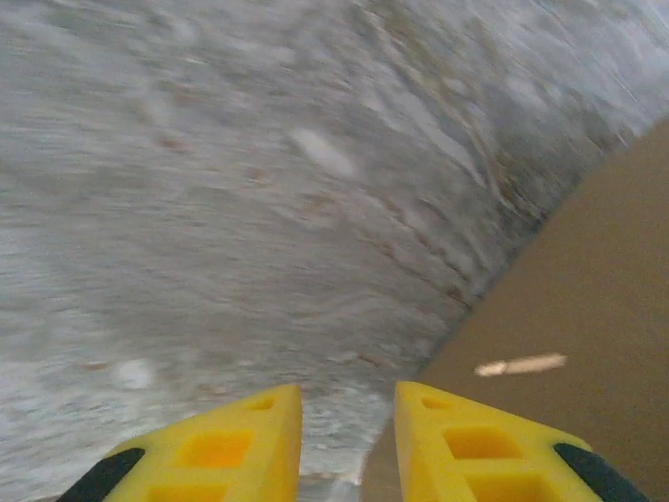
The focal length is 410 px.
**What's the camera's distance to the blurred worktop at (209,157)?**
0.157 metres

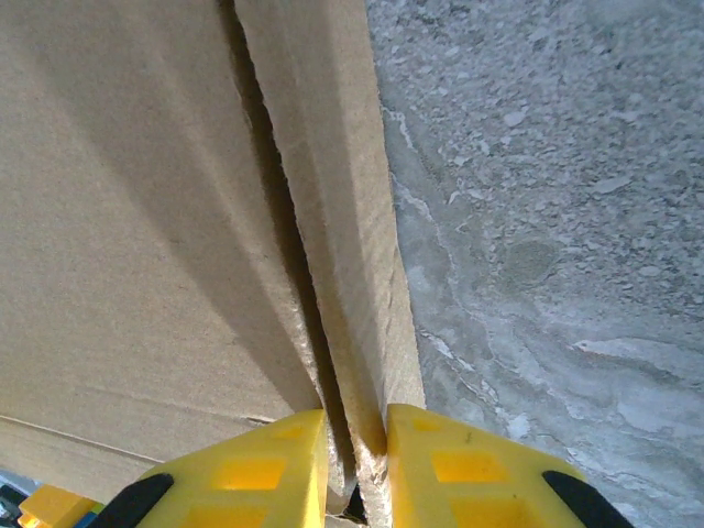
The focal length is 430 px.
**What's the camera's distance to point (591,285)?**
0.095 metres

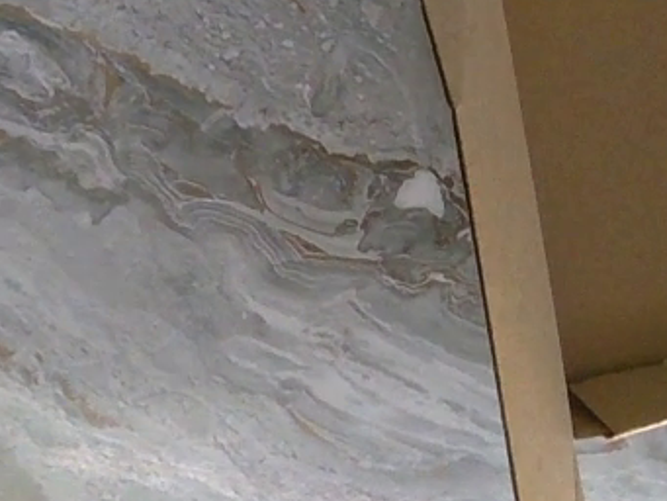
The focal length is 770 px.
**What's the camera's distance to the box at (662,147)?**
0.343 metres

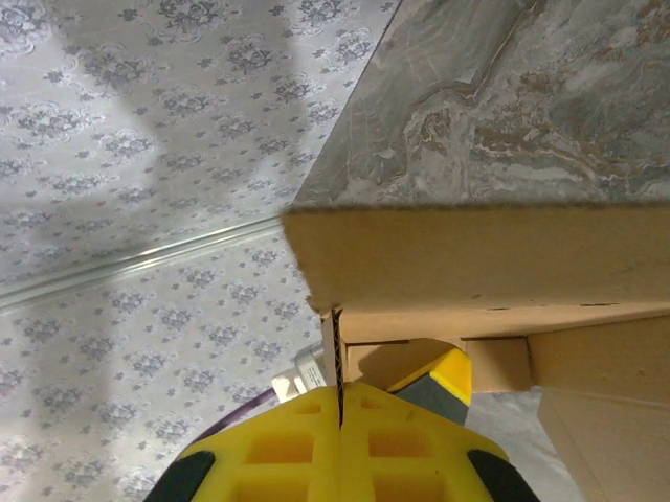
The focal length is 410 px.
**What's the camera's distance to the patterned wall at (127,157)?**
0.482 metres

